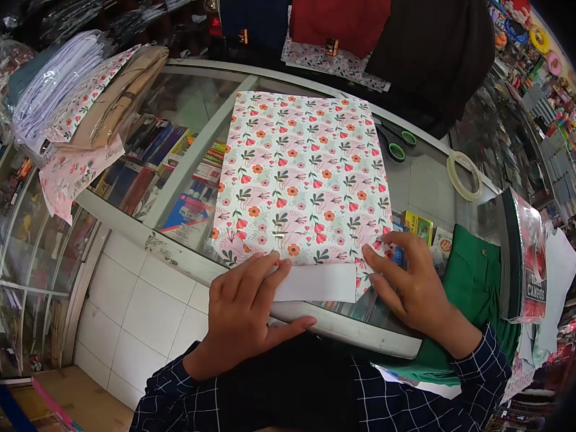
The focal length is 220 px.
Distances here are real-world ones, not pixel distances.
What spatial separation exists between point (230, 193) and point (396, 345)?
0.924ft

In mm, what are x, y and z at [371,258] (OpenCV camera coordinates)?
(99, 49, 243)

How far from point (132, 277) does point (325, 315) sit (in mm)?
1503

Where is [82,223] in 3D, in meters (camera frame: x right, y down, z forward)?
(-1.409, 0.039, 1.026)

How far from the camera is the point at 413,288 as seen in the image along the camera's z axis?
19.8cm

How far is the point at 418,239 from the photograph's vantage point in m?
0.210

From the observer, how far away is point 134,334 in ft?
3.522

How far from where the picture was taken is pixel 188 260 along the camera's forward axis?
230 millimetres

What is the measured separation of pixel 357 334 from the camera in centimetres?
22.0

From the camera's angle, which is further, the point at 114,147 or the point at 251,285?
the point at 114,147

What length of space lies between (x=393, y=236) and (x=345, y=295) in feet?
0.281

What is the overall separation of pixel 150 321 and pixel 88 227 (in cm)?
78.4

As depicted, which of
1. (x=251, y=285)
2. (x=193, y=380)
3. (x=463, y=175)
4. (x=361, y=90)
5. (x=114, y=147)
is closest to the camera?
(x=251, y=285)

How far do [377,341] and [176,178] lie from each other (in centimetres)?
33.0

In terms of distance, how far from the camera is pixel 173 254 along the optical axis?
23.1 centimetres

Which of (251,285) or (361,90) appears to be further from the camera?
(361,90)

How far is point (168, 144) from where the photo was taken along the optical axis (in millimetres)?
518

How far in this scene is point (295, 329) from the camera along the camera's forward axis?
0.683 feet

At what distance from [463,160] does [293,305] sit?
0.421m

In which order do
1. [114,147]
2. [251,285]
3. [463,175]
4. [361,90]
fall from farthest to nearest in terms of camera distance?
[361,90] > [463,175] > [114,147] > [251,285]

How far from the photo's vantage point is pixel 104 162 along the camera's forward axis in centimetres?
26.3

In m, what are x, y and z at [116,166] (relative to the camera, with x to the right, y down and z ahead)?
(-0.479, -0.146, 0.474)

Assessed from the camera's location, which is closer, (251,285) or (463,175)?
(251,285)
